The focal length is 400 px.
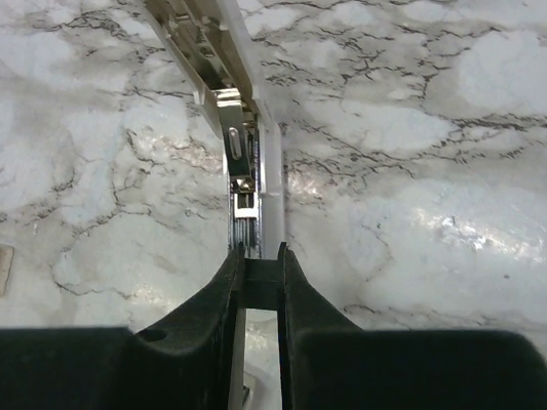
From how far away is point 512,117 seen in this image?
19.4 centimetres

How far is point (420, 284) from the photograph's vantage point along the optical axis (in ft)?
0.65

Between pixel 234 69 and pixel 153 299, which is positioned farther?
pixel 153 299

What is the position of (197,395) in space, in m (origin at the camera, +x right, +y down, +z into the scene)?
(-0.011, 0.028, 0.058)

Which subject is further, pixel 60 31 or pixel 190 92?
pixel 60 31

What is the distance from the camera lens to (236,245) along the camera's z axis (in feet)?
0.60

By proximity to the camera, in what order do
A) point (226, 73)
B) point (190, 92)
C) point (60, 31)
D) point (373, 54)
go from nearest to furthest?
point (226, 73), point (373, 54), point (190, 92), point (60, 31)

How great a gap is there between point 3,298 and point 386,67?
262 millimetres

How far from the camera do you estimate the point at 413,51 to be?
8.17 inches

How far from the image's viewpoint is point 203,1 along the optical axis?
0.13m

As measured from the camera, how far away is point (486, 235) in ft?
0.63

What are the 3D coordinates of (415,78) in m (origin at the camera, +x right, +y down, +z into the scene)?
(0.073, -0.065, 0.206)

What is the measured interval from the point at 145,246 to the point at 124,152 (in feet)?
0.19

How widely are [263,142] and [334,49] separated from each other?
71 millimetres

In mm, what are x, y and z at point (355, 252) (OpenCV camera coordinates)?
(42, 24, 205)

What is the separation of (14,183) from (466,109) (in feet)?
0.87

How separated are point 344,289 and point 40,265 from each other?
0.18 m

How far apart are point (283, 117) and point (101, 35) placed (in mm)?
129

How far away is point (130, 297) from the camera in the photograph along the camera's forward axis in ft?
0.75

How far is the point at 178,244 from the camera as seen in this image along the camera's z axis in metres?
0.23

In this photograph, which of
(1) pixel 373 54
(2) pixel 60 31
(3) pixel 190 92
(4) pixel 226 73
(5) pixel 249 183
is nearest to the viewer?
(4) pixel 226 73

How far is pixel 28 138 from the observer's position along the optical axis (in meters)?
0.25
